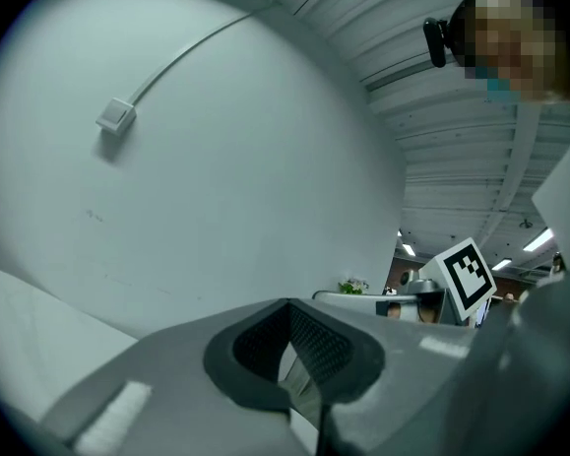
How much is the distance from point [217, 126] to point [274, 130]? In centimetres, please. roughly 19 cm
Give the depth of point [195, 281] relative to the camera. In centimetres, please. roughly 36 cm
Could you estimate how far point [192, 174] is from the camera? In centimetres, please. roughly 34 cm
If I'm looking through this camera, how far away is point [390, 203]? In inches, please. roughly 38 in
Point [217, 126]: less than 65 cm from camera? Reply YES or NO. YES
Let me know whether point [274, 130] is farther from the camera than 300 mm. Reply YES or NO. YES
